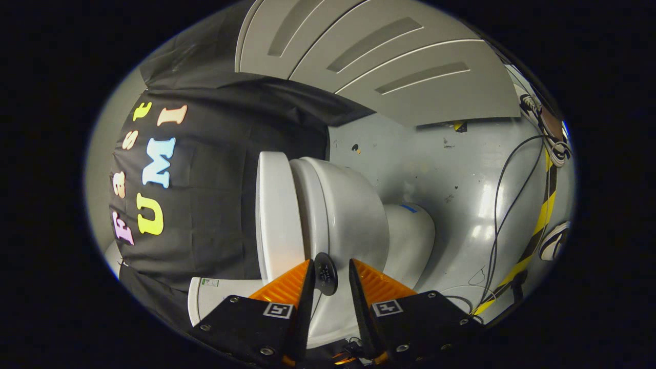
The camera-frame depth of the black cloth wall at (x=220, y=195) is 81cm.
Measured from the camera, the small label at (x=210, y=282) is 31cm away.
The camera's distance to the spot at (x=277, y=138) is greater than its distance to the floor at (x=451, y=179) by 60cm.
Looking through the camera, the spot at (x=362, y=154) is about 66cm away.
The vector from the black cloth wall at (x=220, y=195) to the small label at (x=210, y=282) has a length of 64cm.
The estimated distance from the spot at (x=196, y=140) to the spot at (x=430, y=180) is 117cm.
